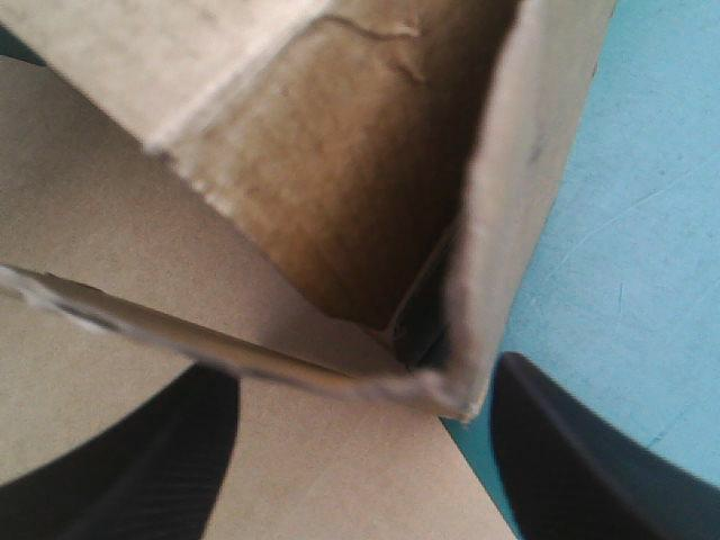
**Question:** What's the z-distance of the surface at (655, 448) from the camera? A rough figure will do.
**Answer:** The surface at (655, 448) sits about 210 millimeters away.

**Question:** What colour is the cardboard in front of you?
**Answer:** Brown or tan

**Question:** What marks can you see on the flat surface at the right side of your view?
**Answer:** It has faint, thin scratch-like lines and small specks on it.

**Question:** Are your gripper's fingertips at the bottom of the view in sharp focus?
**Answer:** No, the dark fingertips at the bottom corners look blurry.

